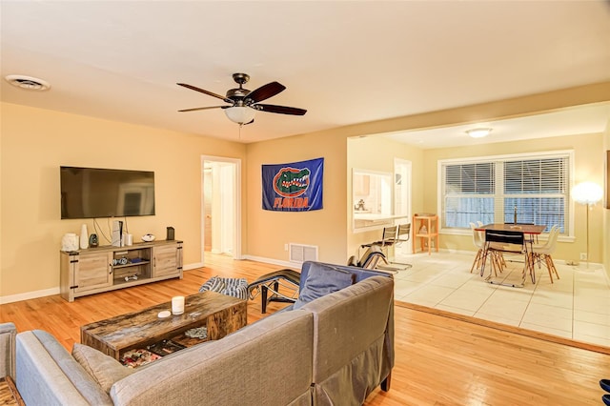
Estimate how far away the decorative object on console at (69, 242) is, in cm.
415.2
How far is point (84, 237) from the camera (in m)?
4.29
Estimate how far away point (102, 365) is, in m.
1.12
